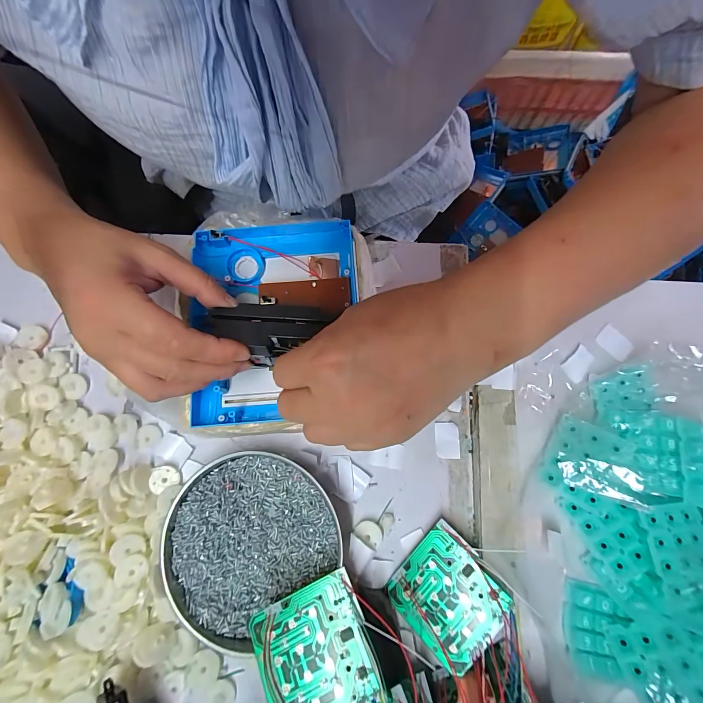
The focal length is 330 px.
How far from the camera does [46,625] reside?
232 millimetres

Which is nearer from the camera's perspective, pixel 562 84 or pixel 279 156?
pixel 279 156

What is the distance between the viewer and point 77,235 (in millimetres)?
198

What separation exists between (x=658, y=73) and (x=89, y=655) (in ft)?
1.725

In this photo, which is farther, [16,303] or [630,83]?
[630,83]

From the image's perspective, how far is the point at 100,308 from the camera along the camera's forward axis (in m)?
0.181

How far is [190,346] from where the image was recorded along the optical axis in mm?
195

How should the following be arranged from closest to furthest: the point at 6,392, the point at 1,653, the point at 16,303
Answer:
the point at 1,653 < the point at 6,392 < the point at 16,303

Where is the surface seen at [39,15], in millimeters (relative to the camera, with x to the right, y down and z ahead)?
(-148, -159, 158)

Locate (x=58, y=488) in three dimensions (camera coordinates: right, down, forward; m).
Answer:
(-0.232, 0.109, 0.264)

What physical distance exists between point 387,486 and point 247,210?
26.6 cm

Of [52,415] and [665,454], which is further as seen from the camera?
[52,415]

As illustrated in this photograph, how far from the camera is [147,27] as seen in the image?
0.501 ft

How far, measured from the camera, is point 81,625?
0.238 m

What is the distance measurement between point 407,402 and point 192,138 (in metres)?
0.201

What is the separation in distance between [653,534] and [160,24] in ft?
1.340

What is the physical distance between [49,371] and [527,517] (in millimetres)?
422

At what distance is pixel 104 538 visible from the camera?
0.249 metres

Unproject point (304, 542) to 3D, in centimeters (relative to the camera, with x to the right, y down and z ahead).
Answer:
(-3.7, 15.0, 26.1)

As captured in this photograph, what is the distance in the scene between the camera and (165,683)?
9.76 inches

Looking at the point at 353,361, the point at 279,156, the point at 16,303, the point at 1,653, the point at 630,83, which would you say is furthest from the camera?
the point at 630,83

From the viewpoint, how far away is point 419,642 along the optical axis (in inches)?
9.77

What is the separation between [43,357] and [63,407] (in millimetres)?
53
